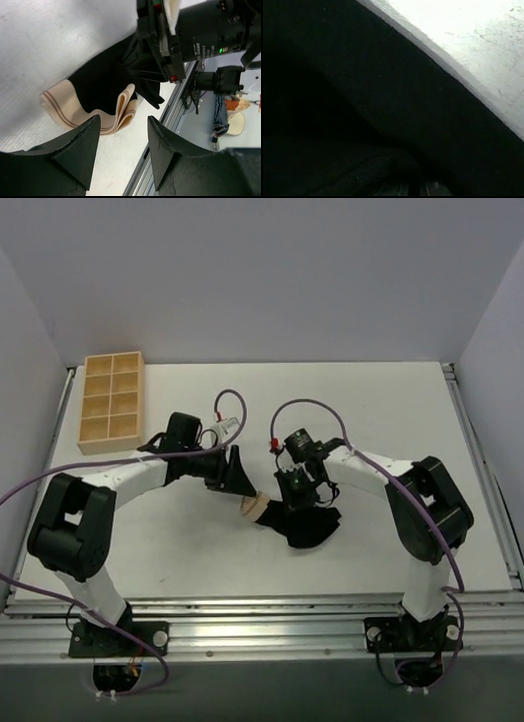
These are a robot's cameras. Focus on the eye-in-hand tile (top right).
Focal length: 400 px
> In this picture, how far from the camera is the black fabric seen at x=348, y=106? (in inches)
5.1 inches
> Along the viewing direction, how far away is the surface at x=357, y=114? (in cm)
12.8 centimetres
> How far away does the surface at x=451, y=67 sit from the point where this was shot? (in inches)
5.0 inches
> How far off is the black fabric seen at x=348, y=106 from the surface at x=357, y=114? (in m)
0.004 metres
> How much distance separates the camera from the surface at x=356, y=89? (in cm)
12.5 centimetres
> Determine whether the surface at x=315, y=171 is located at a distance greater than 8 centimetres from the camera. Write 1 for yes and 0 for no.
1
